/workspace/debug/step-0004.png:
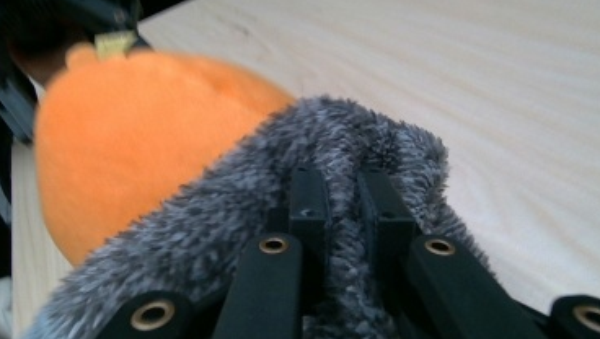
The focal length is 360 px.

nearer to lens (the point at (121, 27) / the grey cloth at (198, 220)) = the grey cloth at (198, 220)
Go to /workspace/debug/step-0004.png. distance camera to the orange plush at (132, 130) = 0.131 m
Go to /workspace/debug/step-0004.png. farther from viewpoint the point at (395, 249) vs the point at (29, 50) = the point at (29, 50)
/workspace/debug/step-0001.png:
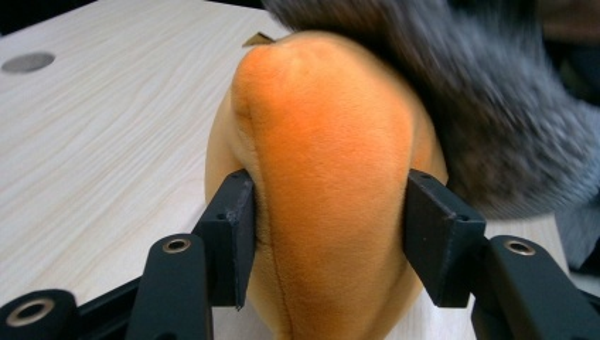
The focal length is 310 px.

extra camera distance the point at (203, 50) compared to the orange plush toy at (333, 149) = 0.287 m
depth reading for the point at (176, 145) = 0.251 m
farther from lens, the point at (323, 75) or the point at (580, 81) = the point at (580, 81)
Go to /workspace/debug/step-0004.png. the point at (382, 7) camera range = 0.371 m
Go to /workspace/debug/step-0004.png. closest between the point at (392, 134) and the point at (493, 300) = the point at (493, 300)
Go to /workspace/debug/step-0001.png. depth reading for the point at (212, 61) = 0.349 m
